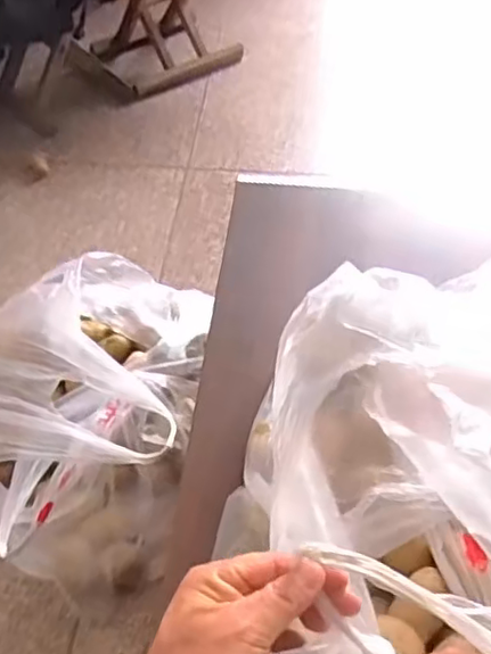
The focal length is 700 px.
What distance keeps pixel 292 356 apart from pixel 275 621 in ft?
1.188

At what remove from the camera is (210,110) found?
5.498 feet

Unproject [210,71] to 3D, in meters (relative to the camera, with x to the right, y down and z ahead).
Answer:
(-0.082, -0.599, 1.764)

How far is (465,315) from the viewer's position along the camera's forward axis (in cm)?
53.5

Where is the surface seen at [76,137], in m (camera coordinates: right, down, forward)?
(-0.369, -0.410, 1.621)

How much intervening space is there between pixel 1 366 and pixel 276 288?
1.536 ft

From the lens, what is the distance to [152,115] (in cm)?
168.4

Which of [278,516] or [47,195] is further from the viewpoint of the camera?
[47,195]

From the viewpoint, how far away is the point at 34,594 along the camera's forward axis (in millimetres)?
926

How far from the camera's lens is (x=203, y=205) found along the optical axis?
145.8 centimetres

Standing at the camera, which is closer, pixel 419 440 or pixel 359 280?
pixel 419 440

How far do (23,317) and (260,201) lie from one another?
1.277 ft

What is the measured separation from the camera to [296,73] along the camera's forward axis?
1789 mm

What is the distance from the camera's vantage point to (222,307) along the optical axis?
35.59 inches

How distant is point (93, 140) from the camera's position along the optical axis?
1.615 meters

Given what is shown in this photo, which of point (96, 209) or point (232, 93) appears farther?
point (232, 93)

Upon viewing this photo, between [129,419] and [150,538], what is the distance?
0.547 feet

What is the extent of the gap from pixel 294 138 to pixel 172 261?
0.468 meters

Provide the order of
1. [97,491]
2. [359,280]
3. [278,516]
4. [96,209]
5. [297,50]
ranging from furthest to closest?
[297,50] > [96,209] > [97,491] > [359,280] > [278,516]

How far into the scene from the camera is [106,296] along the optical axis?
44.80 inches

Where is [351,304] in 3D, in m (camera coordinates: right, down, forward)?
(0.095, -0.019, 0.635)

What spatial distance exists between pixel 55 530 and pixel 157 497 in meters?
0.141

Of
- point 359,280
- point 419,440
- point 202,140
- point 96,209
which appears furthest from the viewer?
point 202,140
